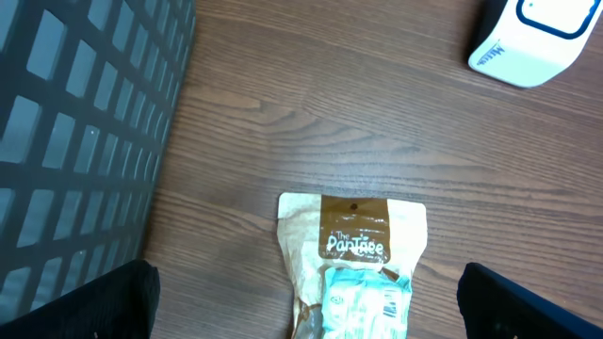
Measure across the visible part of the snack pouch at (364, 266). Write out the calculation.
Real size: about 12.9 cm
Edge pixels: (285, 266), (415, 266)
Size in the image = 415 - 285 = 130 px
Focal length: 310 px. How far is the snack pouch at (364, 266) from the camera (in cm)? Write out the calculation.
Distance from the camera = focal length * real size / size in the image = 310 * 12.9 / 130 = 30.8 cm
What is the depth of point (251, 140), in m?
0.34
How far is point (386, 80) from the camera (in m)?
0.35
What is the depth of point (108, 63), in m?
0.17
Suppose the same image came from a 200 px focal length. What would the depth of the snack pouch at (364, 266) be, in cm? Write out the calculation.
Distance from the camera = focal length * real size / size in the image = 200 * 12.9 / 130 = 19.8 cm
